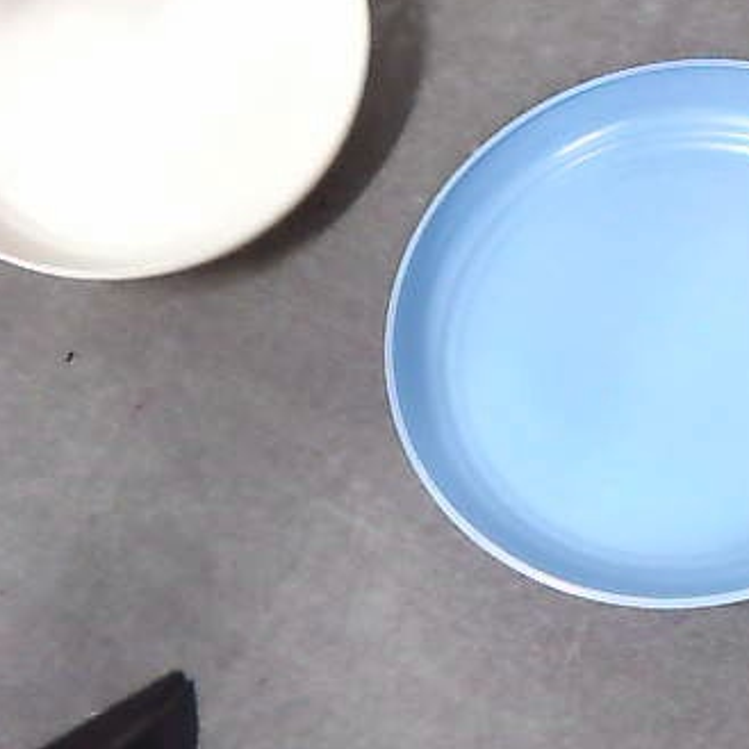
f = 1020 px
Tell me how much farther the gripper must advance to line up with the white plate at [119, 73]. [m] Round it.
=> 0.38 m
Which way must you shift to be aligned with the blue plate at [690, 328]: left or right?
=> Right
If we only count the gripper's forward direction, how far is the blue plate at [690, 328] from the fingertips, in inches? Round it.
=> 10 in
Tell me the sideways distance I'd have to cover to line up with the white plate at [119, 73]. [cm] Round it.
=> 17 cm to the left
